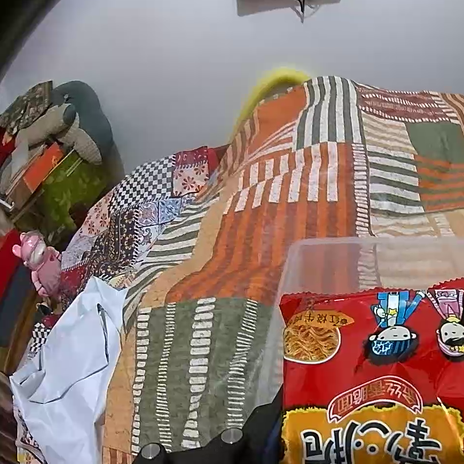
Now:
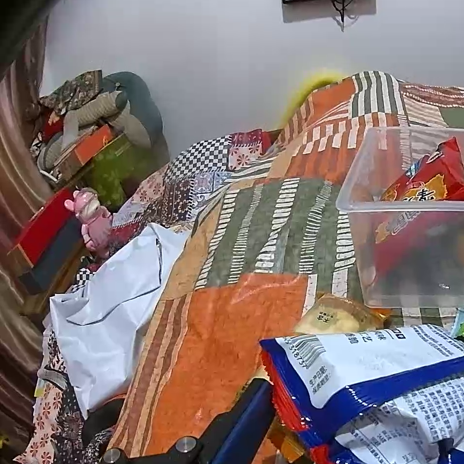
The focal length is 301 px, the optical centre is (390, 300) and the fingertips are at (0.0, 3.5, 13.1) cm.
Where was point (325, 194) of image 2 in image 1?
[249, 327]
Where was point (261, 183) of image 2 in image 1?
[173, 301]
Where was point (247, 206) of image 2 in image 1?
[162, 342]
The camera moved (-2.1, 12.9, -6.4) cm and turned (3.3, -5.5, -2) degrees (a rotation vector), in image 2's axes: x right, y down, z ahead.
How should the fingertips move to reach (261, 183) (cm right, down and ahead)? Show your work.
In image 1: (173, 301)
Lens distortion: too large to triangulate
Depth by eye ~ 27.7 cm
Right of the camera ~ -13.5 cm
Down from the camera ~ -12.2 cm
Offset = (right, down, depth) - fingertips = (-13.5, -12.2, 27.7) - (0.0, 3.5, 13.1) = (-13.5, -15.7, 14.6) cm
Would closing now pinch that exact spot? no
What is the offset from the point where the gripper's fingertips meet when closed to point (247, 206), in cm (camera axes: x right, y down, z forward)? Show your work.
In image 1: (162, 342)
Lens distortion: too large to triangulate
Depth by eye ~ 26.2 cm
Right of the camera ~ -14.0 cm
Down from the camera ~ -9.2 cm
Offset = (right, down, depth) - fingertips = (-14.0, -9.2, 26.2) - (0.0, 3.5, 13.1) = (-14.0, -12.7, 13.1) cm
Would closing now pinch that exact spot? no
